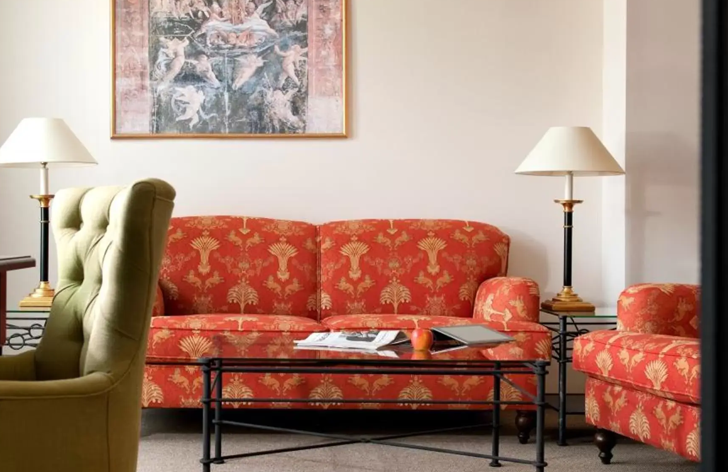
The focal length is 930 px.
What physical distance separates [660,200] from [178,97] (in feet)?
7.87

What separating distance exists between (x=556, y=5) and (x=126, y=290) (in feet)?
12.0

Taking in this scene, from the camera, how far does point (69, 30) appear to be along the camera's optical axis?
4.57 m

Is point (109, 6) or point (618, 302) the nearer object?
point (618, 302)

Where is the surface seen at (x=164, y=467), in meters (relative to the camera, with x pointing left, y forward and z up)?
(0.71, 3.27, -0.83)

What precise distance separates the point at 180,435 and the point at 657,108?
2.73m

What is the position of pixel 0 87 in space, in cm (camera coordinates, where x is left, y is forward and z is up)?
(183, 454, 75)

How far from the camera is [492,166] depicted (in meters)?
4.79

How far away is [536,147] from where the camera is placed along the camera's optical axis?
13.9 feet

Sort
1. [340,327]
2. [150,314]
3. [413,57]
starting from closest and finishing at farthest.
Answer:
1. [150,314]
2. [340,327]
3. [413,57]

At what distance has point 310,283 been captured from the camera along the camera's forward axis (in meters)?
4.49

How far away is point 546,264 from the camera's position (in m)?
4.82

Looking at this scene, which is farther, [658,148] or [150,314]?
[658,148]

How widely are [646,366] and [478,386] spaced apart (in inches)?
33.4

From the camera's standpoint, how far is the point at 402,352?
289cm

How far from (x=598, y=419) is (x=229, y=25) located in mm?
2574

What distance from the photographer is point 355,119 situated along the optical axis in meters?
4.72

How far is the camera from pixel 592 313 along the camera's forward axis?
4.11m

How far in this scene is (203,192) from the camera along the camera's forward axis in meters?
4.63

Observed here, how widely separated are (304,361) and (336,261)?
68.3 inches

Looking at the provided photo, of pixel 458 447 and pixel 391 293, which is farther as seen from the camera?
pixel 391 293

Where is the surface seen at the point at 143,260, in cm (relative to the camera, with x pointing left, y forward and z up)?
(41, 169, -4)

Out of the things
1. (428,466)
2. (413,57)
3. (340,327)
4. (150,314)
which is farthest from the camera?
(413,57)
